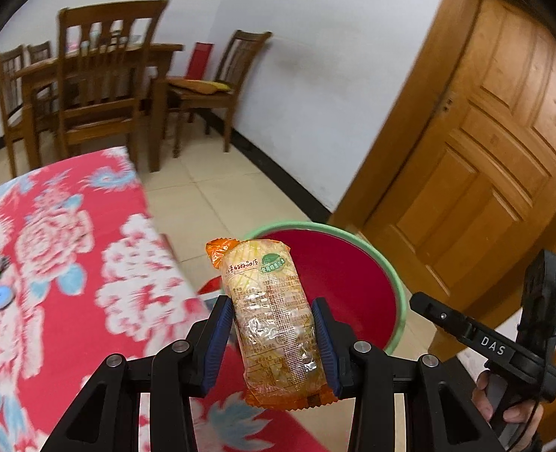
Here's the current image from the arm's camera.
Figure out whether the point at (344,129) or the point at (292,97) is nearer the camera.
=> The point at (344,129)
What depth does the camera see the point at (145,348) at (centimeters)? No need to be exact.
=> 14 cm
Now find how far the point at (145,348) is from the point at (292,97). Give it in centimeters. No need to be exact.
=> 138 cm
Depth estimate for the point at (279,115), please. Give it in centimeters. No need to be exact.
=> 132 cm
